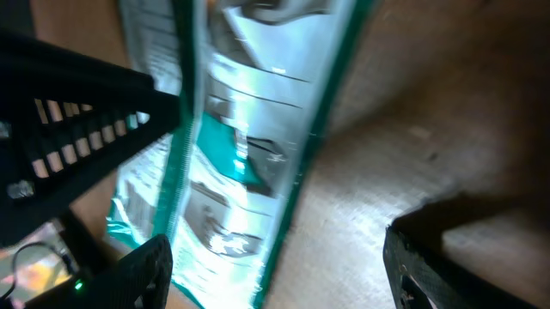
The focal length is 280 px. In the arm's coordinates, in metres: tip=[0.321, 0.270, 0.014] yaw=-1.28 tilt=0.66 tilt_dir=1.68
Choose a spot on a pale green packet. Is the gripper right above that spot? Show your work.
Pale green packet: pixel (218, 202)
Where the gripper would land: (311, 222)
Gap right in the picture: about -0.056 m
Gap up in the picture: about -0.009 m, after correcting for the viewing angle (in raw pixels, the point is above the landing spot)
Picture right, in the arm's axes = (cos(yaw), sin(yaw)) = (cos(-1.28), sin(-1.28)) = (0.287, -0.958)
Picture up, in the arm's axes = (-sin(yaw), cos(yaw)) = (0.958, 0.287)
Move = gap right * picture right + gap up * picture up = -0.056 * (0.287, -0.958) + (-0.009) * (0.958, 0.287) = (-0.025, 0.051) m
Goal = tip + move = (0.321, 0.270) + (-0.025, 0.051) = (0.296, 0.321) m
Length of the move = sqrt((-0.025)^2 + 0.051^2) = 0.057 m
Lined up (within 0.02 m)? 0.057 >= 0.02, so no
